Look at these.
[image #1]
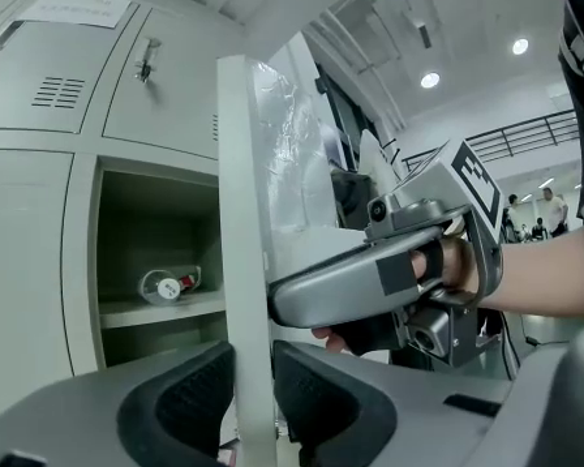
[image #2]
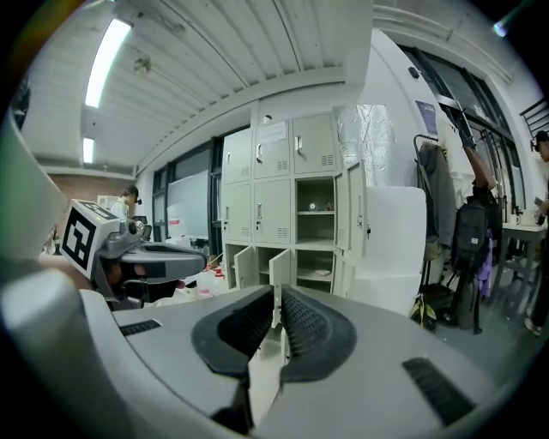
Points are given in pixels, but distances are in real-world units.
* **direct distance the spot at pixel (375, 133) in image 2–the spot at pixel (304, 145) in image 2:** 53.4 cm
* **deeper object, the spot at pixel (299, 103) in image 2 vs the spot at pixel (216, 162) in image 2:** the spot at pixel (216, 162) in image 2
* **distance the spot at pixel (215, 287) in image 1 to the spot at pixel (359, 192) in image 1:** 89.5 cm
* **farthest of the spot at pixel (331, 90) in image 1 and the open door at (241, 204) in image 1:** the spot at pixel (331, 90) in image 1
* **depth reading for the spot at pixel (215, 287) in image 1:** 50.6 cm
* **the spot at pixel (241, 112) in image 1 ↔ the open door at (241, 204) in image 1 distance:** 6.0 cm
